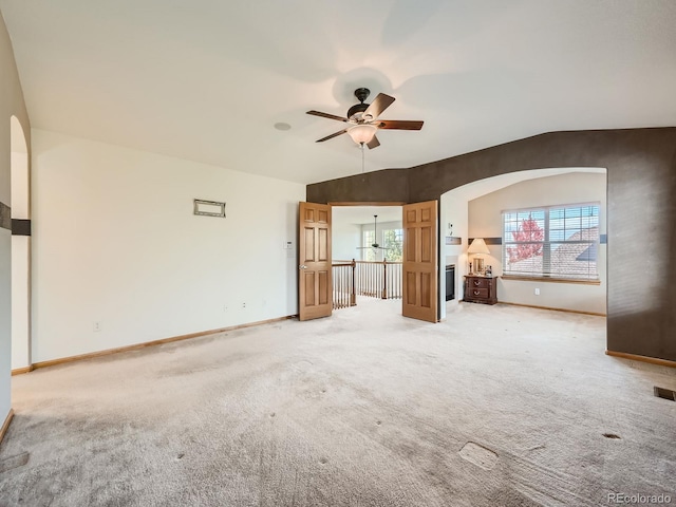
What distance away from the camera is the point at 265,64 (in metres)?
2.22

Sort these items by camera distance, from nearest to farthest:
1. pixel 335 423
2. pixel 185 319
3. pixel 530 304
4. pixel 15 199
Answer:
pixel 335 423 → pixel 15 199 → pixel 185 319 → pixel 530 304

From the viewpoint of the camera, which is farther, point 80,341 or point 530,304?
point 530,304

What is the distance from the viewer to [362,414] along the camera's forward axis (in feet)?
7.41

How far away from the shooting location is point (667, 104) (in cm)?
268

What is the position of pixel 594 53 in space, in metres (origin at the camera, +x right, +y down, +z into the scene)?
(1.86, -1.45, 2.05)

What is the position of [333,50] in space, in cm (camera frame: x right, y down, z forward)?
(-3, -148, 206)

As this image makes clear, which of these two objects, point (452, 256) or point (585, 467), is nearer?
point (585, 467)

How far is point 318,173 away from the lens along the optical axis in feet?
16.7

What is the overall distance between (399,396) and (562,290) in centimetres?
538

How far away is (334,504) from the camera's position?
57.8 inches

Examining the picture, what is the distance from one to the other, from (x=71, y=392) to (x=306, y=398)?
2.19 meters

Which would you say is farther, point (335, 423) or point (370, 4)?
point (335, 423)

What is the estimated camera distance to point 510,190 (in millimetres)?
6594

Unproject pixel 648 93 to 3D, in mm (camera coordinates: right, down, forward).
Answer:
(2789, -1439, 2547)

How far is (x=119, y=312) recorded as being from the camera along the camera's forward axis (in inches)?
143

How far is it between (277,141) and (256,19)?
1.91m

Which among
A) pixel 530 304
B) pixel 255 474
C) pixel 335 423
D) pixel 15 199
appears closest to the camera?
pixel 255 474

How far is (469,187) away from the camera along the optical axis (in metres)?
4.84

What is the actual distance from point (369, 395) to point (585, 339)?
3.63 meters

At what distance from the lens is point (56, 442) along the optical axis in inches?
76.7

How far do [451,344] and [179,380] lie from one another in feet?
10.9

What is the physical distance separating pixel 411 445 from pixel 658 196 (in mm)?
3915
